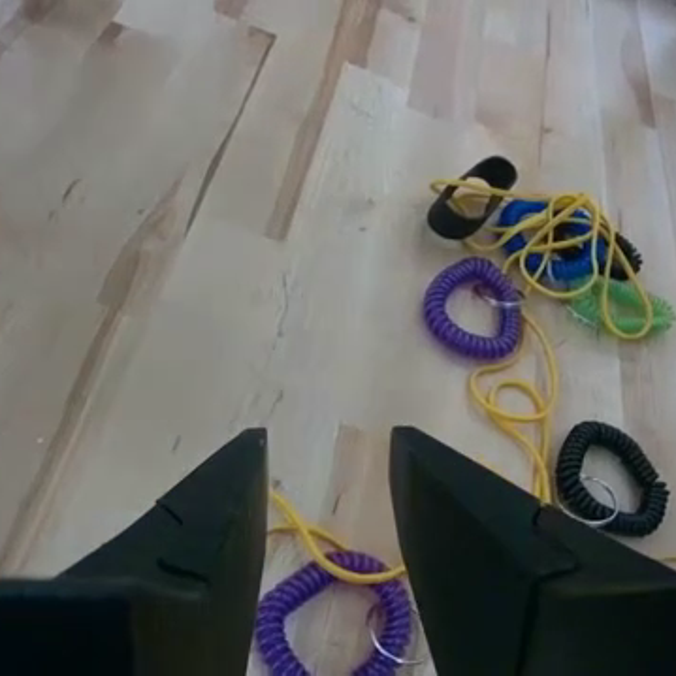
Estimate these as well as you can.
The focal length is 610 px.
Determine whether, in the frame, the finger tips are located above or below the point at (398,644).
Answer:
Above.
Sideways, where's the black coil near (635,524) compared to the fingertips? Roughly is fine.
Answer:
Right by 13 cm.
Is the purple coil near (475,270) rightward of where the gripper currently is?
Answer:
Yes.
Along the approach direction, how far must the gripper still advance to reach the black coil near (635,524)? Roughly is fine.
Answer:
11 cm.
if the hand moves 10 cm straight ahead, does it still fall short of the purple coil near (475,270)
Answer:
Yes.
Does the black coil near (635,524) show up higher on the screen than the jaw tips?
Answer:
No.
